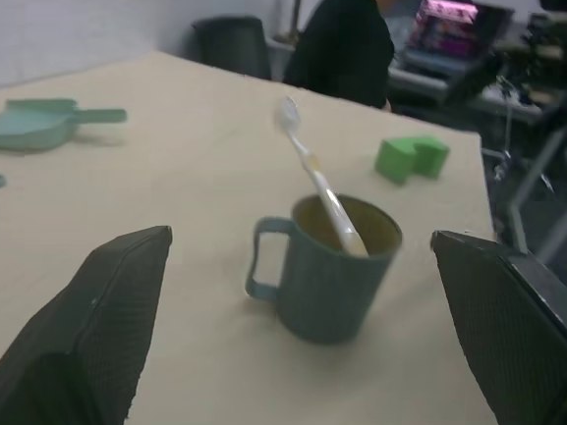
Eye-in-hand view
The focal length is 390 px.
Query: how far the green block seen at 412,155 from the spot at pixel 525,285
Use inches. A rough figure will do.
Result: approx. 19 inches
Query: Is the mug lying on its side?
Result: No, the mug is standing upright.
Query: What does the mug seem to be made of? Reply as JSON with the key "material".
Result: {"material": "ceramic or plastic"}
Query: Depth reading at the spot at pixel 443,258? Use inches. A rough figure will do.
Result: approx. 4 inches
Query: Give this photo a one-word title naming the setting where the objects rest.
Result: Tabletop
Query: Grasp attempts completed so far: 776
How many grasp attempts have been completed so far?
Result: 776 grasp attempts
